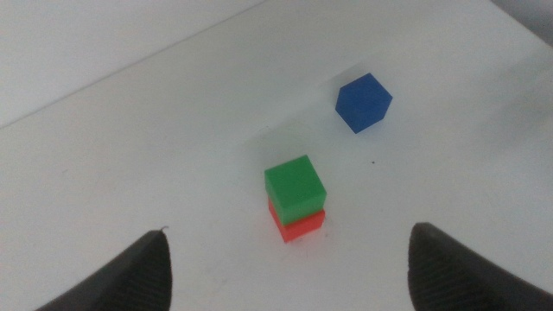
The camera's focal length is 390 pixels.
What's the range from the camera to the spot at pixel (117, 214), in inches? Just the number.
19.7
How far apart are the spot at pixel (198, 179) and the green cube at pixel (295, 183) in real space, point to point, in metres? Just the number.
0.178
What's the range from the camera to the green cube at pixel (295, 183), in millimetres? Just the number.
393
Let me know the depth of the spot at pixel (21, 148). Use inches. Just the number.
21.8
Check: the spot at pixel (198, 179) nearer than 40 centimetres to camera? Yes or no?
no
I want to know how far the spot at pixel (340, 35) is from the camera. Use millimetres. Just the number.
629
